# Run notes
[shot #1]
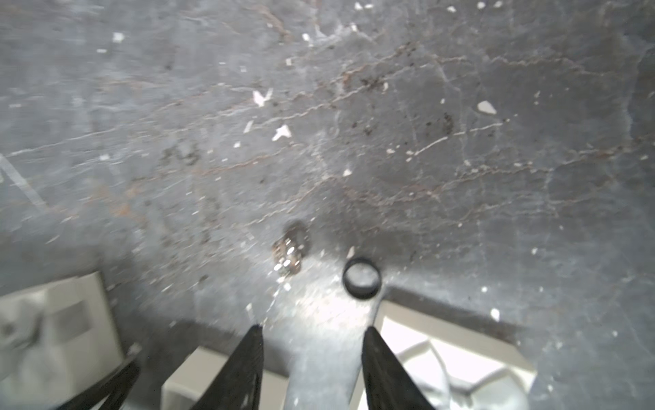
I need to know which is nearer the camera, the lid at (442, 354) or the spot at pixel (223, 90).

the lid at (442, 354)

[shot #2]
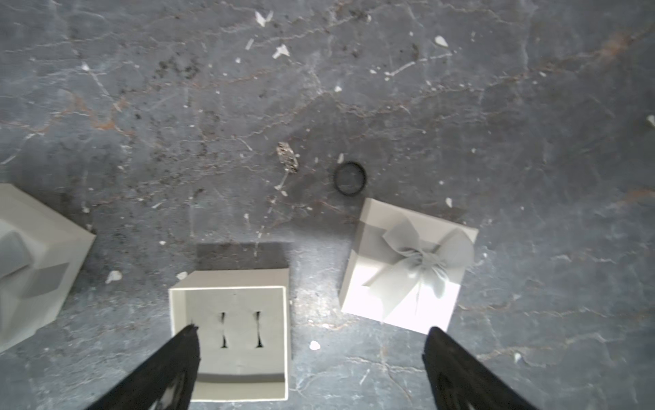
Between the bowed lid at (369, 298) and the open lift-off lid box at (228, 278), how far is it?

3.9 inches

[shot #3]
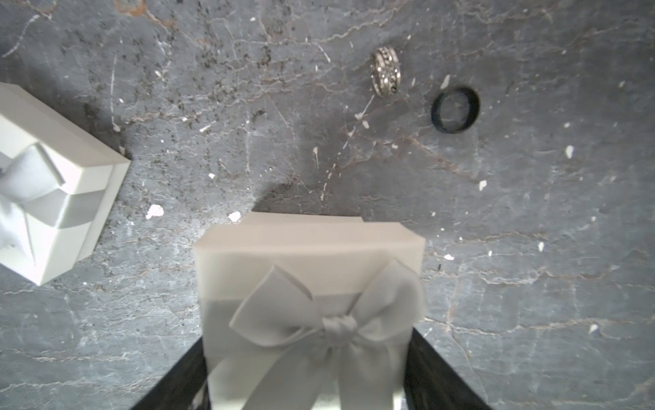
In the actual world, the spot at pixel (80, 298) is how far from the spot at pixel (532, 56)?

12.8 inches

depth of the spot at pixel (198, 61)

5.0 inches

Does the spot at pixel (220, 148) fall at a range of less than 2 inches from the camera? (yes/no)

no

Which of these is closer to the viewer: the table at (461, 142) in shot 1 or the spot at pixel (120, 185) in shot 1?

the table at (461, 142) in shot 1

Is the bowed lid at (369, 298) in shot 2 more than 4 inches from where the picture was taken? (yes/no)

yes

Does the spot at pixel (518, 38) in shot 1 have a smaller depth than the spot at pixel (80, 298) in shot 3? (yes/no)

yes

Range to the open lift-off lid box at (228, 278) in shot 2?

6.5 inches

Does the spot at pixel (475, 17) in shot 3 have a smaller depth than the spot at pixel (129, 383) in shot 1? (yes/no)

yes

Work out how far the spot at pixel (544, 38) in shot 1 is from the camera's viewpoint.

4.4 inches

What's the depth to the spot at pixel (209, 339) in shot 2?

7.0 inches

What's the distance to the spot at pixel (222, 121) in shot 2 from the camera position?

6.6 inches

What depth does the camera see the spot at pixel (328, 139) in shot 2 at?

6.6 inches

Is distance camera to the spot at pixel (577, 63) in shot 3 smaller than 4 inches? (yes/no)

no

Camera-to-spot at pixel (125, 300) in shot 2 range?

6.9 inches

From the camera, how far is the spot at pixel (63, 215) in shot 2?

6.8 inches

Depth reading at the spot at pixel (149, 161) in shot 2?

6.6 inches

